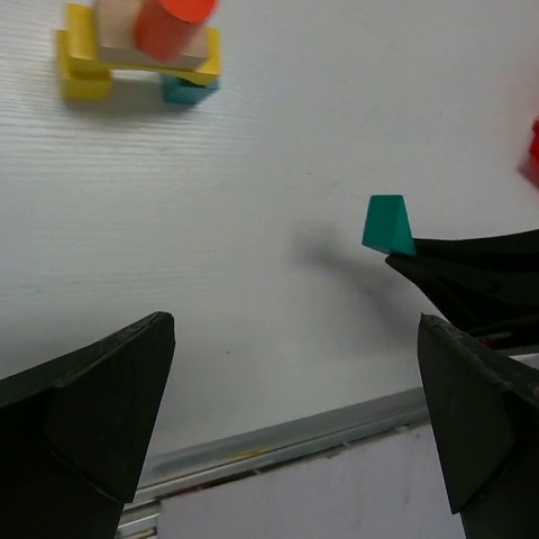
### Suppose someone pokes the red cylinder at (166,23) so it slides right in the picture; does it go away from the centre or toward the centre of the frame?
(1) toward the centre (2) away from the centre
(1)

### To place a caption next to the tan block at (111,38) outside the gap between the tan block at (111,38) and the gripper, should it sit to the left or right of the tan block at (111,38)?
(1) left (2) right
(1)

### Suppose we store range-from-camera for the tan block at (111,38) and the teal cube at (386,235). Which gets the maximum of the two ranges, the teal cube at (386,235) or the tan block at (111,38)?
(1) the tan block (2) the teal cube
(2)

### Should a hand pushing the teal cube at (386,235) toward the gripper rest on its left side, camera's view?
(1) yes (2) no
(2)

### If a vertical line swept across the image from right to left, which would it hit last: the yellow block at (84,61) or the red cylinder at (166,23)?
(1) the red cylinder (2) the yellow block
(2)

### Facing the camera, which way do I nudge the tan block at (111,38) so it gets nearer the teal cube at (386,235), my right or left?
(1) left (2) right
(1)

